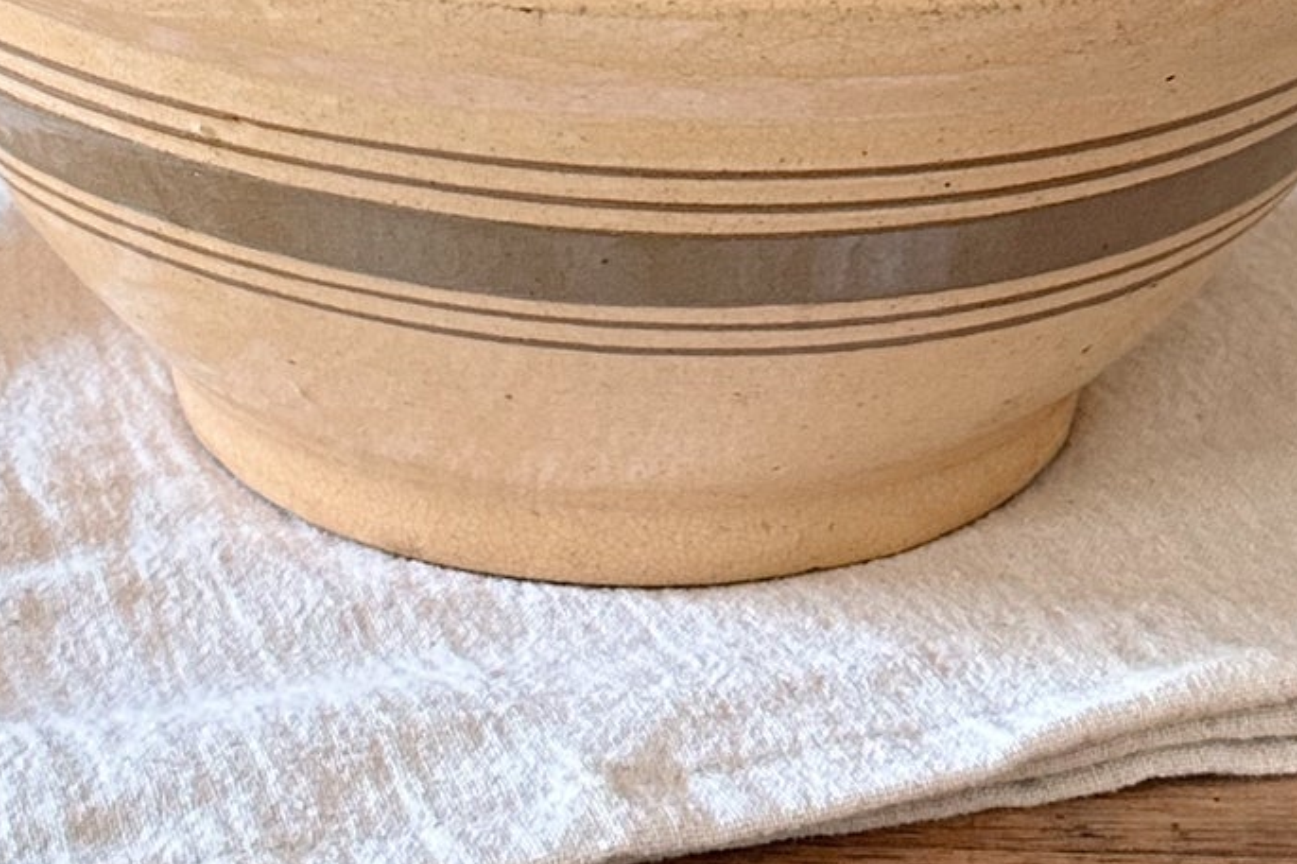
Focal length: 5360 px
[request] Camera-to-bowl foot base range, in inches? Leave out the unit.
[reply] 29.4
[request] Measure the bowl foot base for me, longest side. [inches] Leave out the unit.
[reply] 4.5
